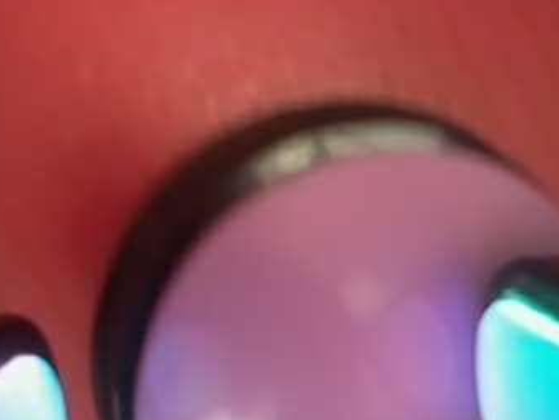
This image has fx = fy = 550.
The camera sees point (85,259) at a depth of 0.098 m.
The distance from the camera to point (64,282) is 0.098 m.
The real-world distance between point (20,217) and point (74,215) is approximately 0.009 m.
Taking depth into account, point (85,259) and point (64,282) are 0.006 m apart.
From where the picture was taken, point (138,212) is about 0.097 m away.
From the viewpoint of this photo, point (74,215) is 0.097 m away.
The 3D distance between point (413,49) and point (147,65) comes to 0.050 m.
